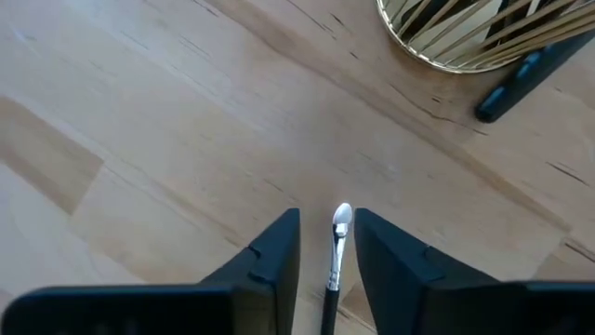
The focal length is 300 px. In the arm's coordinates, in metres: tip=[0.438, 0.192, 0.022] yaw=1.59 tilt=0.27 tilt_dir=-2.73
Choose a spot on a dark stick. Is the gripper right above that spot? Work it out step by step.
Dark stick: pixel (522, 79)
Where the gripper would land: (334, 207)
Error right in the image ≈ 0.072 m
Error up in the image ≈ 0.053 m
Image right, in the arm's axes = (cos(yaw), sin(yaw)) = (cos(1.59), sin(1.59)) = (-0.019, 1.000)
Image up, in the arm's axes = (-sin(yaw), cos(yaw)) = (-1.000, -0.019)
Move = error right * image right + error up * image up = 0.072 * (-0.019, 1.000) + 0.053 * (-1.000, -0.019) = (-0.054, 0.071) m
Target = tip + move = (0.438, 0.192) + (-0.054, 0.071) = (0.384, 0.263) m
Length of the move = sqrt((-0.054)^2 + 0.071^2) = 0.089 m
Lined up (within 0.02 m)? 0.089 >= 0.02, so no
